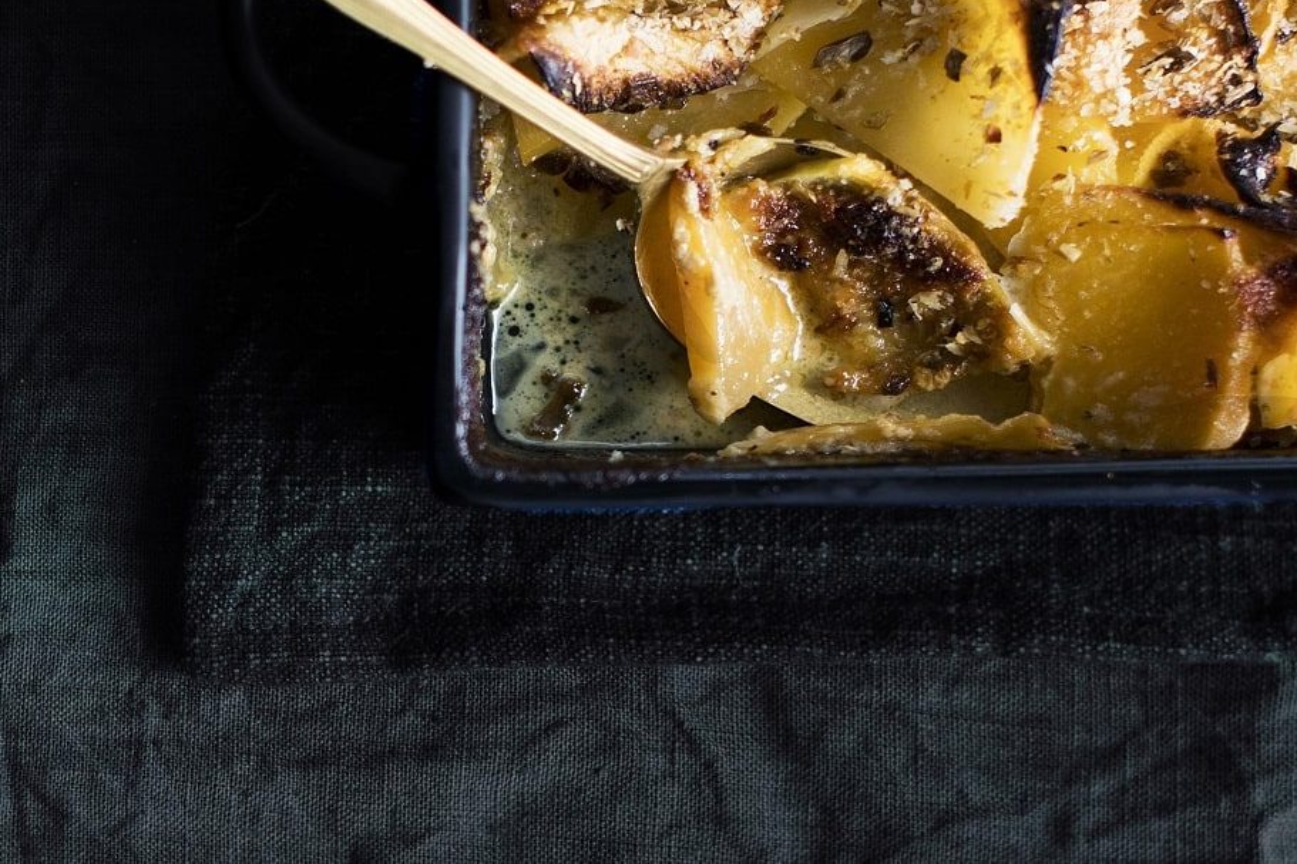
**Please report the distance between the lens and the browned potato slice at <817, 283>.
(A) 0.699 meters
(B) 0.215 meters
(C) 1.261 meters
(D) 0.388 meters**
(D) 0.388 meters

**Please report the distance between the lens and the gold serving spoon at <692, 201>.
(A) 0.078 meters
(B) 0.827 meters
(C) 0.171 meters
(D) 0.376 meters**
(D) 0.376 meters

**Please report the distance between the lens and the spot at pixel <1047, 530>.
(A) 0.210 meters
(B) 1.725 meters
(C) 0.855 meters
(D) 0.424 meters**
(D) 0.424 meters

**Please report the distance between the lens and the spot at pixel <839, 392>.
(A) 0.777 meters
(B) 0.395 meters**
(B) 0.395 meters

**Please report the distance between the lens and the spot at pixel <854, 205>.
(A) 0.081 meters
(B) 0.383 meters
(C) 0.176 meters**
(B) 0.383 meters

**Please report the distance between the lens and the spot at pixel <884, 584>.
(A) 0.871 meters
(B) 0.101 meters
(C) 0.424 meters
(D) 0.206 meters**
(C) 0.424 meters

